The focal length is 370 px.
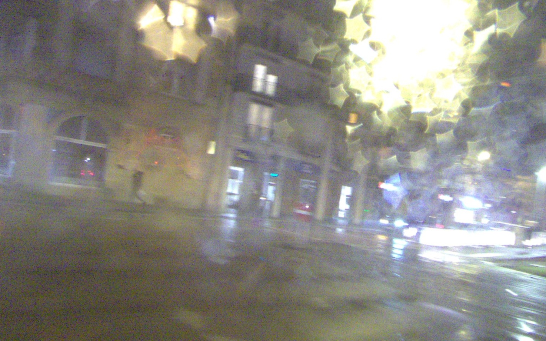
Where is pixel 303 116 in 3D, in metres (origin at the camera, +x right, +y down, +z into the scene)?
(2.11, -3.47, 24.93)

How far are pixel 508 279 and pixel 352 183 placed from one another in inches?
898

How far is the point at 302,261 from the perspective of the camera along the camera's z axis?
418 inches

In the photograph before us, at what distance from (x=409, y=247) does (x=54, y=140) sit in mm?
16705

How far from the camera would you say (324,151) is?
26.6 metres

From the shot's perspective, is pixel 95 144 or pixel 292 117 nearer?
pixel 95 144

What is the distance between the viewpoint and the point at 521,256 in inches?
613

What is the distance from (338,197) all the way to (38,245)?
850 inches

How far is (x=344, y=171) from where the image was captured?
31.8 meters

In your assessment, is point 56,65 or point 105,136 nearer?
point 56,65

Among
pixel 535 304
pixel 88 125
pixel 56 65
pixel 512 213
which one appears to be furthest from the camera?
pixel 512 213

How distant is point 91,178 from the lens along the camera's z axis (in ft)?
62.0

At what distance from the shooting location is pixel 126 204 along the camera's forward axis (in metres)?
18.2

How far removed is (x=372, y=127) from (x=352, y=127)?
1.67 metres

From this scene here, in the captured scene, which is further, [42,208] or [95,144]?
[95,144]

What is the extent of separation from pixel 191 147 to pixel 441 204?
32.3 m

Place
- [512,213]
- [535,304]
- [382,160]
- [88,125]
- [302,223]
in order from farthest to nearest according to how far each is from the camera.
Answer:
1. [512,213]
2. [382,160]
3. [88,125]
4. [302,223]
5. [535,304]

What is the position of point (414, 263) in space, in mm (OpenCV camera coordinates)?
(4155, 2613, 10259)

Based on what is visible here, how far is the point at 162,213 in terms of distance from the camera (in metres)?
20.4

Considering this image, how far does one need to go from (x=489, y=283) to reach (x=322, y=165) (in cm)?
1816

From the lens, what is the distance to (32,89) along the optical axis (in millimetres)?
17360

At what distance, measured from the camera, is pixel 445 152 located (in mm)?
33998

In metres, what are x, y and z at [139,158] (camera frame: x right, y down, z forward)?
(-6.79, -0.57, 19.60)
